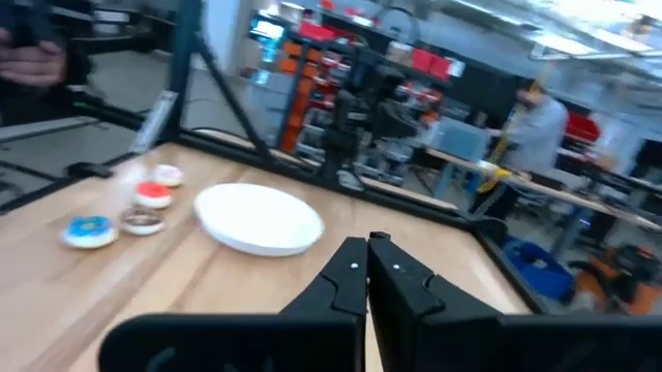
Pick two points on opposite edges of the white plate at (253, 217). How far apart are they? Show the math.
Physical size ≈ 18.9 cm
Opposite edges: (195, 206), (321, 234)
Size in the image = √((321 - 195)² + (234 - 206)²) = 129 px
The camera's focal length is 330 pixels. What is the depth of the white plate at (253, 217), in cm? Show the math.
Depth = focal length · physical size / size in the image = 330 · 18.9 / 129 = 48.3 cm
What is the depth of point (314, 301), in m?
0.062
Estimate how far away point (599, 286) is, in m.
2.046
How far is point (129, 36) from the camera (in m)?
0.807
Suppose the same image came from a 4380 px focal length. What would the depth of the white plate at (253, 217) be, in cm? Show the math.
Depth = focal length · physical size / size in the image = 4380 · 18.9 / 129 = 641.7 cm
